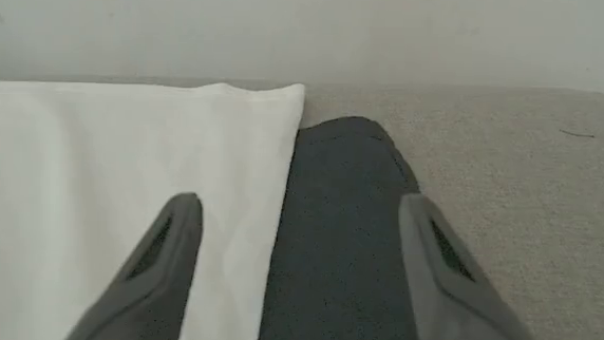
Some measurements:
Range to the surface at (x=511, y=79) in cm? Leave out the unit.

51.1

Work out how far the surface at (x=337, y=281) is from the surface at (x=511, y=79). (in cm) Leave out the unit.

38.3

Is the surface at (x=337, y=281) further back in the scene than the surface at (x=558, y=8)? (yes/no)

no

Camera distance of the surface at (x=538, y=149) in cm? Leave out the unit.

31.5

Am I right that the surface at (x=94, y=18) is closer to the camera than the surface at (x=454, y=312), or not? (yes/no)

no

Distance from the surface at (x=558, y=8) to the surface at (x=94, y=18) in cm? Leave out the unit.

42.7

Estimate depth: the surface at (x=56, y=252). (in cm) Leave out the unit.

21.5

